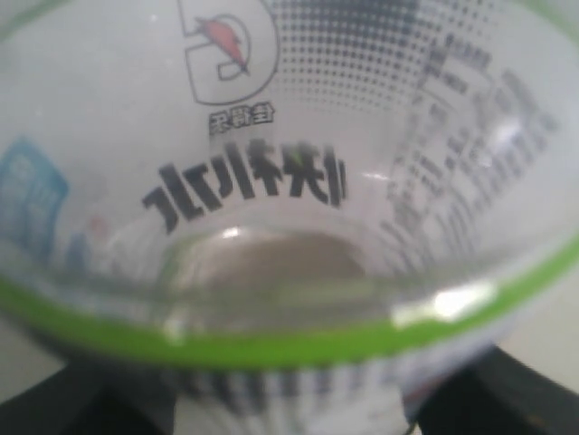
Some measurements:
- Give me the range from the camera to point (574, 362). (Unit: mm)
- 221 mm
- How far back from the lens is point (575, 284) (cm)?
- 25.5 cm
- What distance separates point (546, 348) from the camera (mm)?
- 222 mm
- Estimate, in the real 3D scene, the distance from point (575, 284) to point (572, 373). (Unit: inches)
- 2.3 in
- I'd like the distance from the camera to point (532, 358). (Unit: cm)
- 21.6 cm
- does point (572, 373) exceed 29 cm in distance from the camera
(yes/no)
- No
